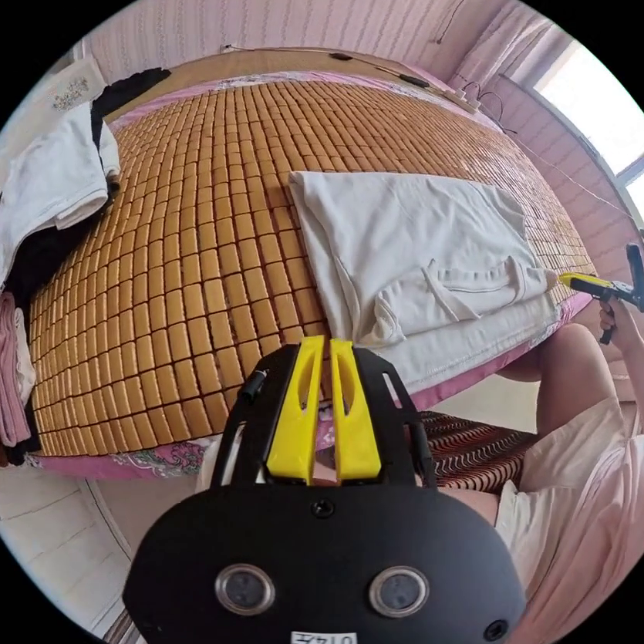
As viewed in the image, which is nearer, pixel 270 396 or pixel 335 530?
pixel 335 530

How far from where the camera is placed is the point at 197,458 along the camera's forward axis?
181 millimetres

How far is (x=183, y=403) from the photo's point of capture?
181 millimetres

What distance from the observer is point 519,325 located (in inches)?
10.56

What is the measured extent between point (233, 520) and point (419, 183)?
439 mm

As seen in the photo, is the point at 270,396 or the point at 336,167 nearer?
the point at 270,396

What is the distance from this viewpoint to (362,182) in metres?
0.287

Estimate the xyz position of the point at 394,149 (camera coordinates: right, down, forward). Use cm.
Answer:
(13.9, -34.7, 34.0)

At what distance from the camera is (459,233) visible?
0.287m

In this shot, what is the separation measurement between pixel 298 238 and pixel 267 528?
0.257m

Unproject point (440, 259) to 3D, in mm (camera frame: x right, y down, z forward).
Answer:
(161, -88, 266)

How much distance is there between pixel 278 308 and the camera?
8.72 inches

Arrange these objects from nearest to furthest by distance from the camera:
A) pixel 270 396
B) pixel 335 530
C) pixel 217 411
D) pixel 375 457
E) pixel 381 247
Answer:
pixel 335 530 → pixel 375 457 → pixel 270 396 → pixel 217 411 → pixel 381 247

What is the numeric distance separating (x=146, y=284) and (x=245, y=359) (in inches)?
6.09

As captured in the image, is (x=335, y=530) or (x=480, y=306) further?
(x=480, y=306)

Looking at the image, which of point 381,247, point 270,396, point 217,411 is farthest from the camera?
point 381,247

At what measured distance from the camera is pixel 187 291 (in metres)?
0.210

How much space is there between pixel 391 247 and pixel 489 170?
51.4 centimetres

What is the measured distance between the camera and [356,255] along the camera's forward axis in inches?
9.80

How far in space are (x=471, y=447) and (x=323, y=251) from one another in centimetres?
41.8

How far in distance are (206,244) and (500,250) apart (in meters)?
0.462

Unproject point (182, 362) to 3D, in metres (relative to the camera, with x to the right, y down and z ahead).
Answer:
(-0.141, 0.038, 0.191)

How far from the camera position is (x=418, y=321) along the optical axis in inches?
9.38
